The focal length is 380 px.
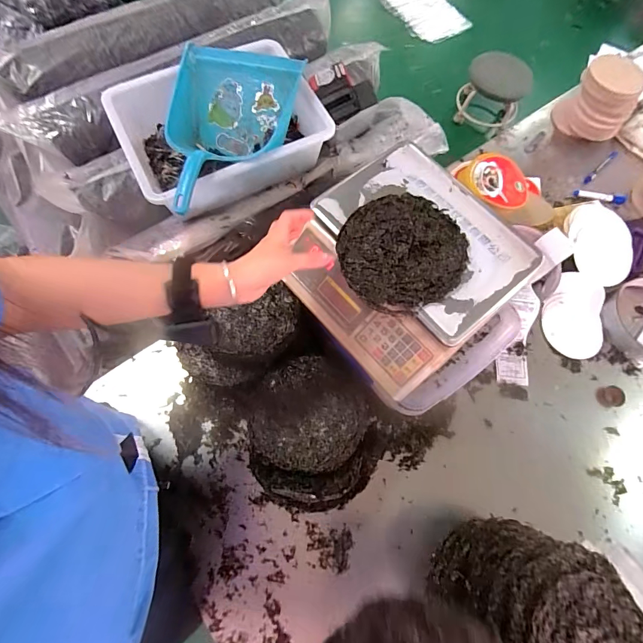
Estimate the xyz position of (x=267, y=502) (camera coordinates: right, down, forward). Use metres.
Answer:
(-0.100, 0.338, 0.707)

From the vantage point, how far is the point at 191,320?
43.4 cm

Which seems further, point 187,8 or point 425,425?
point 187,8

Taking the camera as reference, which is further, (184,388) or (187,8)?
(187,8)

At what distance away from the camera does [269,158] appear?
64.1 cm

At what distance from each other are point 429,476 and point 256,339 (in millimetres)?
426

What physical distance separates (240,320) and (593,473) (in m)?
0.742

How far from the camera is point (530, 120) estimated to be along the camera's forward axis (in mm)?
986

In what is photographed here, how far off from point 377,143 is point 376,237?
323mm

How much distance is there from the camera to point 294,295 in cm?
67.4

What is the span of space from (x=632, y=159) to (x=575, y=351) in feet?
1.908

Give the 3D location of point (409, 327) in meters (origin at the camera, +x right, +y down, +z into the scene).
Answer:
(0.132, 0.008, 0.564)

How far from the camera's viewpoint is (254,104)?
2.286 ft

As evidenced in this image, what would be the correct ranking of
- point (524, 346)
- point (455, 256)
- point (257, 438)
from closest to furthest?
point (455, 256) → point (257, 438) → point (524, 346)

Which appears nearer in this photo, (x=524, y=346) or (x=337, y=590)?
(x=337, y=590)

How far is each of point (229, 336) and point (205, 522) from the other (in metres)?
0.354

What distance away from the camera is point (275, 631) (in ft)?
2.114

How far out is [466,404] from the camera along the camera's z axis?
77.2 centimetres

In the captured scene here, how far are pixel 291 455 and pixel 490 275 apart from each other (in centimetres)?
40.8

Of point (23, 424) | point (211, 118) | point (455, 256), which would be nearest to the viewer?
point (23, 424)

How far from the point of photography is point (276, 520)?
2.286 ft

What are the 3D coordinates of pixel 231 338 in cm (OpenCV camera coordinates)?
(-15.3, 2.9, 64.7)

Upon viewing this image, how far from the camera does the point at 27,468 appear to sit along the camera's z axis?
0.244 m
